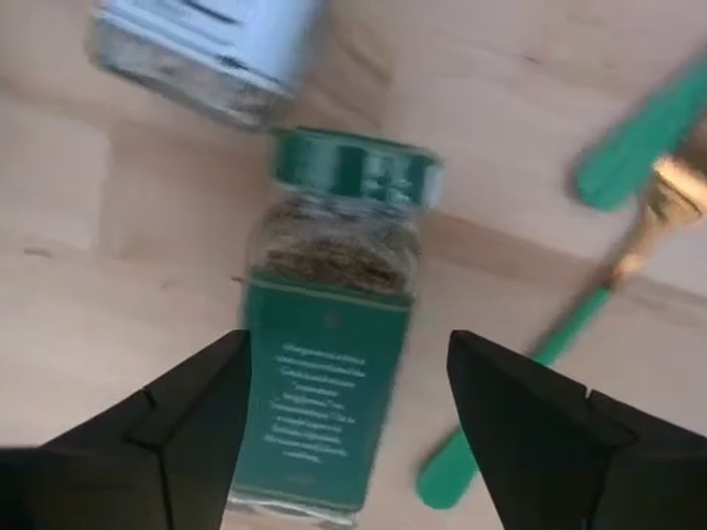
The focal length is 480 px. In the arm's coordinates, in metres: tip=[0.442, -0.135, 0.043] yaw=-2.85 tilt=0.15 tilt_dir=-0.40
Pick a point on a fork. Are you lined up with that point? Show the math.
Fork: at (638, 252)
Spot straight below the gripper: (354, 347)
Error right in the image ≈ 0.084 m
Error up in the image ≈ 0.016 m
Image right, in the arm's axes = (cos(yaw), sin(yaw)) = (cos(-2.85), sin(-2.85)) = (-0.958, -0.287)
Image up, in the arm's axes = (-sin(yaw), cos(yaw)) = (0.287, -0.958)
Move = error right × image right + error up × image up = 0.084 × (-0.958, -0.287) + 0.016 × (0.287, -0.958) = (-0.076, -0.039) m
Target = tip + move = (0.442, -0.135) + (-0.076, -0.039) = (0.366, -0.174) m
Length of the move = √((-0.076)² + (-0.039)²) = 0.085 m
Lined up (within 0.02 m)? 0.085 ≥ 0.02, so no
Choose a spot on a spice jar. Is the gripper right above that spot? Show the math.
Spice jar: at (329, 308)
Spot straight below the gripper: (354, 347)
Error right in the image ≈ -0.005 m
Error up in the image ≈ 0.010 m
Image right, in the arm's axes = (cos(yaw), sin(yaw)) = (cos(-2.85), sin(-2.85)) = (-0.958, -0.287)
Image up, in the arm's axes = (-sin(yaw), cos(yaw)) = (0.287, -0.958)
Move = error right × image right + error up × image up = -0.005 × (-0.958, -0.287) + 0.010 × (0.287, -0.958) = (0.008, -0.008) m
Target = tip + move = (0.442, -0.135) + (0.008, -0.008) = (0.450, -0.143) m
Length of the move = √(0.008² + (-0.008)²) = 0.011 m
Lined up (within 0.02 m)? 0.011 < 0.02, so yes
